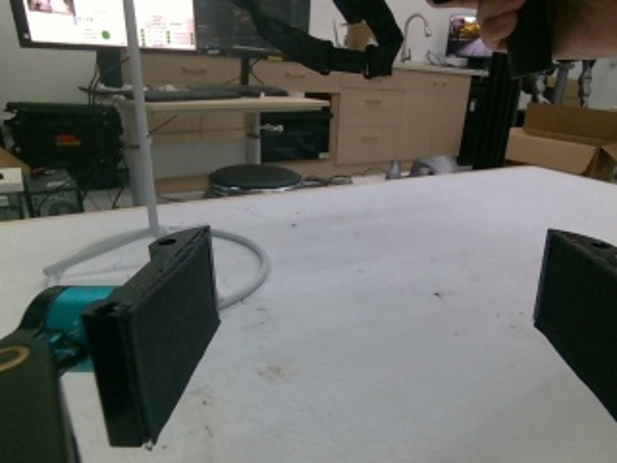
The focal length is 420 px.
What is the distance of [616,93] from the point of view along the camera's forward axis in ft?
10.514

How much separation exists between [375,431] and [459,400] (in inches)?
1.93

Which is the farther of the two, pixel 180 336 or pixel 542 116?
pixel 542 116

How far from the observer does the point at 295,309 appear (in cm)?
27.9

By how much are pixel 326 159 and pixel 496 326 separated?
2.137 meters

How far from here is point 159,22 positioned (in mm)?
1193

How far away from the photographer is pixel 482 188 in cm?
65.1

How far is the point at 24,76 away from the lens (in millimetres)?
2131

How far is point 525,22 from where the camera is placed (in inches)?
9.65

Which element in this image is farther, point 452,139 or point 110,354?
point 452,139

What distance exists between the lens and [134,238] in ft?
1.251

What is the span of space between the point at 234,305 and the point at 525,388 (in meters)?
0.178

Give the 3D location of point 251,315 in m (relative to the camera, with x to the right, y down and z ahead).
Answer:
(-0.036, 0.053, 0.269)

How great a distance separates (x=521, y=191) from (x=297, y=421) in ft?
1.953

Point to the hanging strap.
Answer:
[313, 45]

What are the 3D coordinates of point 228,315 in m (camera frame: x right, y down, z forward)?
(-0.050, 0.053, 0.267)

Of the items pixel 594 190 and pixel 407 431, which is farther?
pixel 594 190

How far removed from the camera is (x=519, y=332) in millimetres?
260
